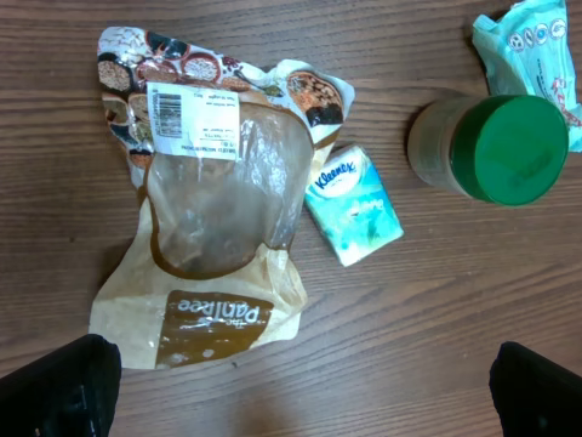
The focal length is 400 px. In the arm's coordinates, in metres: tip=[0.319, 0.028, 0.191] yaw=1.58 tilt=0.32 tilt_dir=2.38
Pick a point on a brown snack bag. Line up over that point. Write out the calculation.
Brown snack bag: at (226, 126)
Going straight down, the gripper lands at: (244, 215)
Error right in the picture ≈ -0.009 m
Error up in the picture ≈ 0.055 m
Picture right, in the arm's axes = (cos(yaw), sin(yaw)) = (cos(1.58), sin(1.58)) = (-0.009, 1.000)
Picture up, in the arm's axes = (-sin(yaw), cos(yaw)) = (-1.000, -0.009)
Move = error right × picture right + error up × picture up = -0.009 × (-0.009, 1.000) + 0.055 × (-1.000, -0.009) = (-0.055, -0.009) m
New position = tip + move = (0.319, 0.028) + (-0.055, -0.009) = (0.264, 0.019) m
Length of the move = √((-0.055)² + (-0.009)²) = 0.056 m
Already lined up (within 0.02 m)? 0.056 ≥ 0.02, so no
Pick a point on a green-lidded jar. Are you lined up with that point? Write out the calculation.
Green-lidded jar: at (488, 143)
Going straight down, the gripper lands at: (244, 215)
Error right in the picture ≈ 0.138 m
Error up in the picture ≈ 0.047 m
Picture right, in the arm's axes = (cos(yaw), sin(yaw)) = (cos(1.58), sin(1.58)) = (-0.009, 1.000)
Picture up, in the arm's axes = (-sin(yaw), cos(yaw)) = (-1.000, -0.009)
Move = error right × picture right + error up × picture up = 0.138 × (-0.009, 1.000) + 0.047 × (-1.000, -0.009) = (-0.048, 0.138) m
New position = tip + move = (0.319, 0.028) + (-0.048, 0.138) = (0.271, 0.166) m
Length of the move = √((-0.048)² + 0.138²) = 0.146 m
Lined up (within 0.02 m)? 0.146 ≥ 0.02, so no
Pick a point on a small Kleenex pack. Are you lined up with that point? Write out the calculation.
Small Kleenex pack: at (347, 200)
Going straight down, the gripper lands at: (244, 215)
Error right in the picture ≈ 0.073 m
Error up in the picture ≈ 0.005 m
Picture right, in the arm's axes = (cos(yaw), sin(yaw)) = (cos(1.58), sin(1.58)) = (-0.009, 1.000)
Picture up, in the arm's axes = (-sin(yaw), cos(yaw)) = (-1.000, -0.009)
Move = error right × picture right + error up × picture up = 0.073 × (-0.009, 1.000) + 0.005 × (-1.000, -0.009) = (-0.006, 0.073) m
New position = tip + move = (0.319, 0.028) + (-0.006, 0.073) = (0.313, 0.101) m
Length of the move = √((-0.006)² + 0.073²) = 0.073 m
Lined up (within 0.02 m)? 0.073 ≥ 0.02, so no
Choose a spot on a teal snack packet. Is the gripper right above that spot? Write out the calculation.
Teal snack packet: at (520, 43)
Going straight down, the gripper lands at: (244, 215)
Error right in the picture ≈ 0.200 m
Error up in the picture ≈ 0.115 m
Picture right, in the arm's axes = (cos(yaw), sin(yaw)) = (cos(1.58), sin(1.58)) = (-0.009, 1.000)
Picture up, in the arm's axes = (-sin(yaw), cos(yaw)) = (-1.000, -0.009)
Move = error right × picture right + error up × picture up = 0.200 × (-0.009, 1.000) + 0.115 × (-1.000, -0.009) = (-0.117, 0.199) m
New position = tip + move = (0.319, 0.028) + (-0.117, 0.199) = (0.202, 0.227) m
Length of the move = √((-0.117)² + 0.199²) = 0.231 m
Lined up (within 0.02 m)? 0.231 ≥ 0.02, so no
